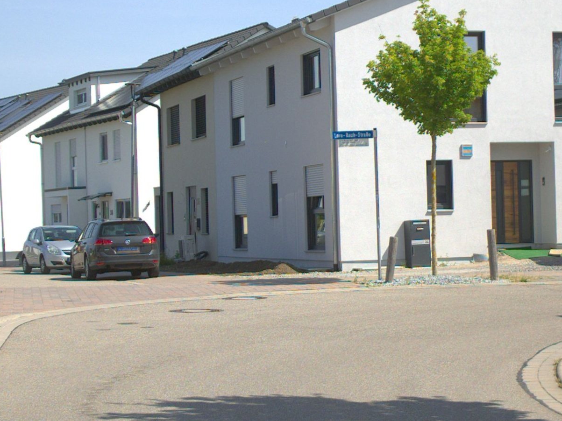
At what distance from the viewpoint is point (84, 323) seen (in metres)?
22.2

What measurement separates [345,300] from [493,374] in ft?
36.3

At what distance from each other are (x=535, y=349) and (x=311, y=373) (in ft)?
12.1

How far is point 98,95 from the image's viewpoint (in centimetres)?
7240

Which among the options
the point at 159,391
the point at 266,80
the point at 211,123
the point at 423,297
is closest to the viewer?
the point at 159,391

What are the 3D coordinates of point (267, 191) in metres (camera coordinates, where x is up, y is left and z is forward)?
(0.52, 0.38, 44.90)

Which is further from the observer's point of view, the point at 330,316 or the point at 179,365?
the point at 330,316

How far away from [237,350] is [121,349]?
4.34 ft

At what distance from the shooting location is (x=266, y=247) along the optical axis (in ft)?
148

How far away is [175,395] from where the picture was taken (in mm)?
13675

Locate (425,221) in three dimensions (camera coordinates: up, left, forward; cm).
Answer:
(-27, -342, 3792)

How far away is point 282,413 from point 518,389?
2689 millimetres

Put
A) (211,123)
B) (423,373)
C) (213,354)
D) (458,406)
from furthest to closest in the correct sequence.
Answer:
(211,123) > (213,354) > (423,373) > (458,406)

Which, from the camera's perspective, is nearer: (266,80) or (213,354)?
(213,354)

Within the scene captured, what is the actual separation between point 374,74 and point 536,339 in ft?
62.1

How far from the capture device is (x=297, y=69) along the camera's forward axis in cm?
4184

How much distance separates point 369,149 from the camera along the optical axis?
30464 millimetres

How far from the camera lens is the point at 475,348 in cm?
1827

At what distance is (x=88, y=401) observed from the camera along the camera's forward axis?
1320 cm

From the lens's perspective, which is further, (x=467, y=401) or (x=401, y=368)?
(x=401, y=368)

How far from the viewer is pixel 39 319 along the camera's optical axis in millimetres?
23180

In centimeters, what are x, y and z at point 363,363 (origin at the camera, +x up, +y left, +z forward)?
(-157, -85, 1652)

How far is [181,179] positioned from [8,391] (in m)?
41.5
